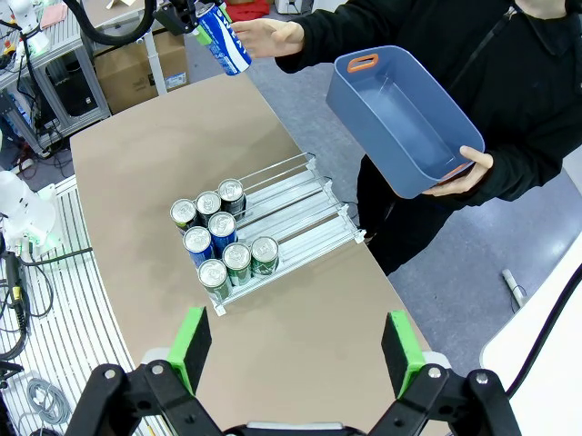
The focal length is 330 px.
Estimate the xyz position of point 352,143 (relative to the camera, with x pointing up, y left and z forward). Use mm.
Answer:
(541, -400, 2023)

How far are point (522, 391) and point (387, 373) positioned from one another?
43.2 cm

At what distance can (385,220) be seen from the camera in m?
1.19

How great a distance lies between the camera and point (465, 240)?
6.072 ft

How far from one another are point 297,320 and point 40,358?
74.2cm

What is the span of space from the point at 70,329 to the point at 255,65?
2118 mm

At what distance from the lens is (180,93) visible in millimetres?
912

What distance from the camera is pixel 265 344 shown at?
0.66 m

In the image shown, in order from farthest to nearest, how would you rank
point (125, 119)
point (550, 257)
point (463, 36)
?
point (550, 257), point (125, 119), point (463, 36)

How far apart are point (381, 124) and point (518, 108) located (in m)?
0.31

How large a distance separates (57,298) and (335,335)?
2.507 feet

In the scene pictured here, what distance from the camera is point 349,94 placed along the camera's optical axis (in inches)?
21.48

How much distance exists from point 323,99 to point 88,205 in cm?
179.7

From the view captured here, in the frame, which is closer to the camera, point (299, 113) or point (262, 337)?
point (262, 337)

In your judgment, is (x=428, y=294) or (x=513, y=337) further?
(x=428, y=294)

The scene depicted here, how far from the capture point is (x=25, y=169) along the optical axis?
167.3 cm

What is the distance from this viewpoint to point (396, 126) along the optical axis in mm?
627

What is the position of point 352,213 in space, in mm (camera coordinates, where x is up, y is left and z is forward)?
(82, -350, 1809)

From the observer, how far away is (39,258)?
784 mm

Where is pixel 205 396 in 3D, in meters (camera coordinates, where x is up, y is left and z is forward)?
(-0.348, 0.172, 0.598)

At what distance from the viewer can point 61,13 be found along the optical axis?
4.331ft

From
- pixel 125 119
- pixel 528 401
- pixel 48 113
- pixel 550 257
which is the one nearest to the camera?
pixel 528 401
